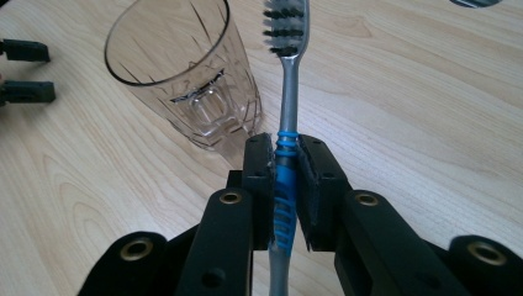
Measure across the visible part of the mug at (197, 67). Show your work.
Real size ≈ 6.9 cm
Endpoints: (160, 115), (233, 23)
Size in pixels = √((233 - 160)² + (115 - 23)²) = 117 px
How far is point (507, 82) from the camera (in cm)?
19.7
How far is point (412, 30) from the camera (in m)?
0.234
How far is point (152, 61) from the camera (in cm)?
18.9
